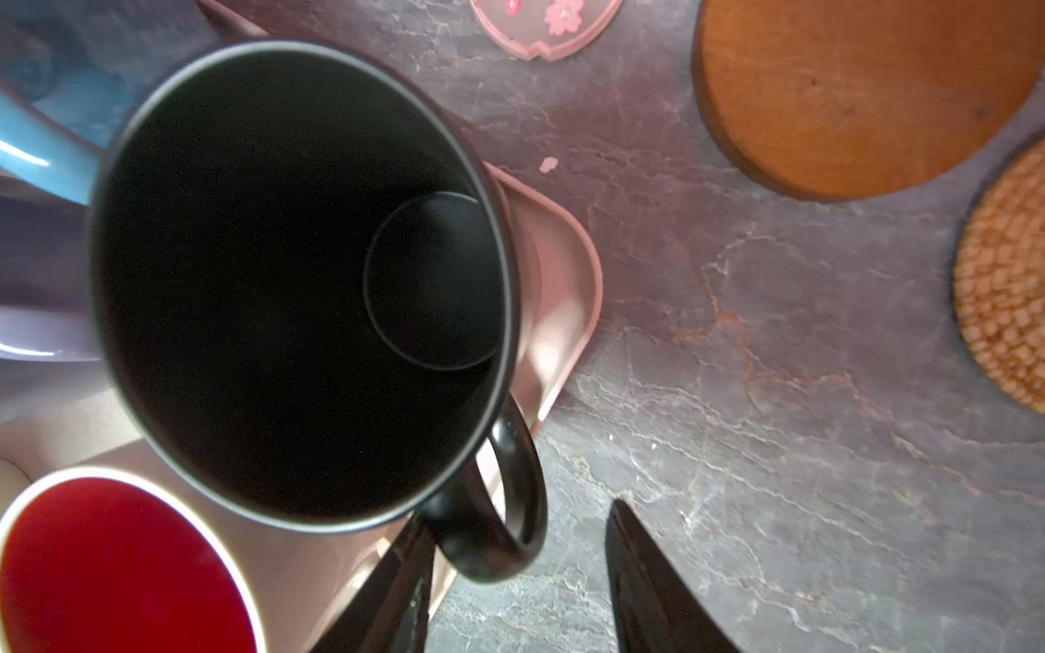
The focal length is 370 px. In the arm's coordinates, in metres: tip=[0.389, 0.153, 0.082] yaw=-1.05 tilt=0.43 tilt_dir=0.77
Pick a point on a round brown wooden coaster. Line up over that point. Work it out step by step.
Round brown wooden coaster: pixel (847, 96)
Going straight down, the gripper lands at: (518, 528)
Error right in the picture ≈ 0.108 m
Error up in the picture ≈ 0.122 m
Picture right, in the arm's axes = (cos(yaw), sin(yaw)) = (cos(-1.05), sin(-1.05)) = (0.498, -0.867)
Picture up, in the arm's axes = (-sin(yaw), cos(yaw)) = (0.867, 0.498)
Move = error right × picture right + error up × picture up = 0.108 × (0.498, -0.867) + 0.122 × (0.867, 0.498) = (0.160, -0.033) m
Goal = tip + move = (0.389, 0.153) + (0.160, -0.033) = (0.549, 0.120) m
Distance to move = √(0.160² + (-0.033)²) = 0.163 m
Already lined up (within 0.02 m)? 0.163 ≥ 0.02, so no
